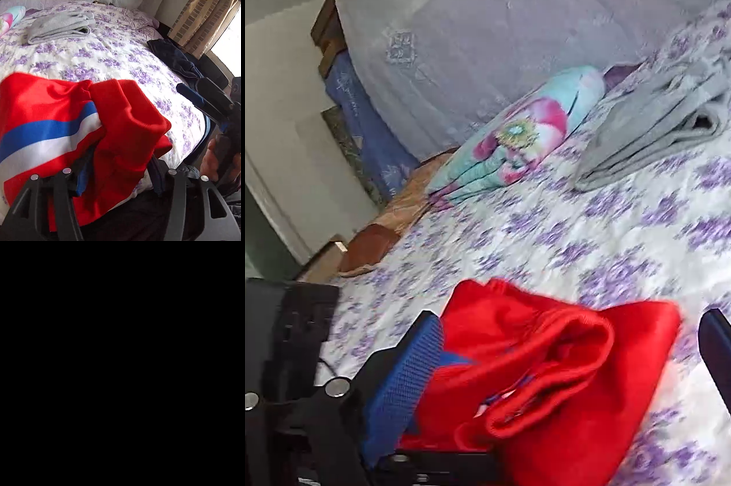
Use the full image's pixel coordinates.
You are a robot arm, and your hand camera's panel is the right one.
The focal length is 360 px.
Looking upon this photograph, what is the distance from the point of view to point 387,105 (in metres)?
1.383

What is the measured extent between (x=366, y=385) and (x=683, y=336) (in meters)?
0.179

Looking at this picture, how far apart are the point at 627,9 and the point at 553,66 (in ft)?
0.972

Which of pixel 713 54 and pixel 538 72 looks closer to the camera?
pixel 713 54

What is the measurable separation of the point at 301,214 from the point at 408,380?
2029 millimetres

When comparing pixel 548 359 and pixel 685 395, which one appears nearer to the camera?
pixel 685 395

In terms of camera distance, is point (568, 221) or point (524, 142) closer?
point (568, 221)

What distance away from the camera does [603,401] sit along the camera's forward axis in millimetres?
165

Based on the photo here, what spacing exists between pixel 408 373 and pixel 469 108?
124.1 centimetres

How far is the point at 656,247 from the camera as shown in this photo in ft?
0.882

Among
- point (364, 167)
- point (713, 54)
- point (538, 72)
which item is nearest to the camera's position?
point (713, 54)

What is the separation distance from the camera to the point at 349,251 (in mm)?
1144

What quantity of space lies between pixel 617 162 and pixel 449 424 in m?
0.385

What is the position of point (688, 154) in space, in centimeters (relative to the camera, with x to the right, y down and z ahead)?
(23.2, -10.5, 35.8)

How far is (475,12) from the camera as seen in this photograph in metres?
0.949

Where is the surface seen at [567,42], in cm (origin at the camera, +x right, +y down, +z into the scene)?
(20.3, -56.9, 87.4)

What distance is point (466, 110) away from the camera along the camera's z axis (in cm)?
123.4

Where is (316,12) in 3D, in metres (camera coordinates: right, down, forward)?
(-1.287, -1.483, 1.843)

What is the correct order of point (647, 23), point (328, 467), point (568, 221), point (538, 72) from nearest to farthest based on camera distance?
1. point (328, 467)
2. point (568, 221)
3. point (647, 23)
4. point (538, 72)

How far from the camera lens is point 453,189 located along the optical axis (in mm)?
927

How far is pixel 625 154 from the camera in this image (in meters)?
0.430

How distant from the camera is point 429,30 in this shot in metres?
1.072

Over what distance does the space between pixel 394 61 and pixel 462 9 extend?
38.1 centimetres
